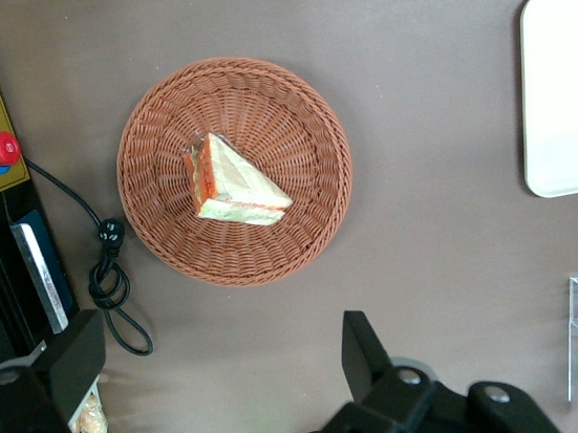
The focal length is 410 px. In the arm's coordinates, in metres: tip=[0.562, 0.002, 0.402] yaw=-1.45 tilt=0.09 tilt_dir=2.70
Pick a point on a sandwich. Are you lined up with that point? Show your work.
Sandwich: at (232, 187)
Where the gripper would land: (259, 156)
Error right in the picture ≈ -0.026 m
Error up in the picture ≈ -0.018 m
Picture right, in the arm's axes = (cos(yaw), sin(yaw)) = (cos(-1.45), sin(-1.45)) = (0.121, -0.993)
Picture up, in the arm's axes = (-sin(yaw), cos(yaw)) = (0.993, 0.121)
Move = error right × picture right + error up × picture up = -0.026 × (0.121, -0.993) + (-0.018) × (0.993, 0.121) = (-0.021, 0.024) m
Goal = tip + move = (0.562, 0.002) + (-0.021, 0.024) = (0.541, 0.026) m
Distance to move = √((-0.021)² + 0.024²) = 0.032 m
Lined up (within 0.02 m)? 0.032 ≥ 0.02, so no
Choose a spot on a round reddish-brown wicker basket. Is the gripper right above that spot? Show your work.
Round reddish-brown wicker basket: at (159, 128)
Where the gripper would land: (259, 156)
Error right in the picture ≈ -0.129 m
Error up in the picture ≈ 0.038 m
Picture right, in the arm's axes = (cos(yaw), sin(yaw)) = (cos(-1.45), sin(-1.45)) = (0.121, -0.993)
Picture up, in the arm's axes = (-sin(yaw), cos(yaw)) = (0.993, 0.121)
Move = error right × picture right + error up × picture up = -0.129 × (0.121, -0.993) + 0.038 × (0.993, 0.121) = (0.022, 0.133) m
Goal = tip + move = (0.562, 0.002) + (0.022, 0.133) = (0.584, 0.135) m
Distance to move = √(0.022² + 0.133²) = 0.135 m
Lined up (within 0.02 m)? 0.135 ≥ 0.02, so no
